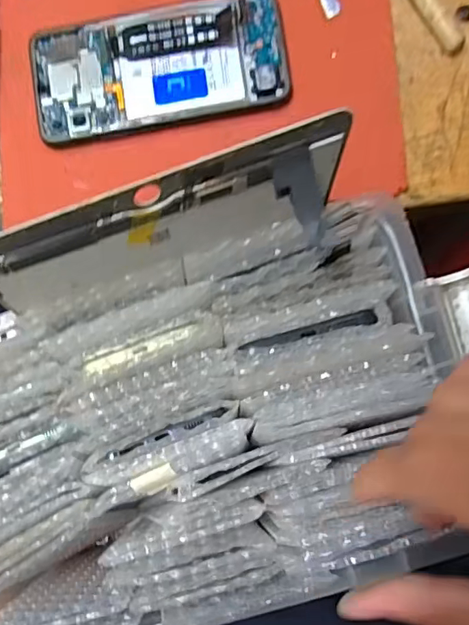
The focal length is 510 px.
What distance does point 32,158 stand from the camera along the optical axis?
346 mm

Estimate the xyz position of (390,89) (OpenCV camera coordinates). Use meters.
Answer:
(0.088, -0.125, 0.378)

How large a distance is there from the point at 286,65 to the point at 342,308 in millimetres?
172

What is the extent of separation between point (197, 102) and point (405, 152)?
13.2 cm

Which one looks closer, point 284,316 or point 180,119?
point 284,316

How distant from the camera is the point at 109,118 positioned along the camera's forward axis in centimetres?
35.2

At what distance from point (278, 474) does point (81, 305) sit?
136mm

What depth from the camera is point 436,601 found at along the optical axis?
0.174 metres

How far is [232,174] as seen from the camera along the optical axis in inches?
8.88

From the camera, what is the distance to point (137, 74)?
1.179 feet

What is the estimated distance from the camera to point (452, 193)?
0.364 m

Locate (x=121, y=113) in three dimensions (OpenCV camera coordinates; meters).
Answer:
(-0.077, -0.116, 0.353)

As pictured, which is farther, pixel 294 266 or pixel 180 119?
pixel 180 119

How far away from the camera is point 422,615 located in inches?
6.84

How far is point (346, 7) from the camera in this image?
0.389 m

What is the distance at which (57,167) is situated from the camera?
345 mm

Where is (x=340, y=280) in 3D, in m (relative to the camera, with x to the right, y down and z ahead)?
(0.050, -0.009, 0.283)

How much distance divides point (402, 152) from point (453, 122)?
36 millimetres

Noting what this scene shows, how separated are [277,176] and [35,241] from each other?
10.1 centimetres

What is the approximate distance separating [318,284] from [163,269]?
3.14 inches
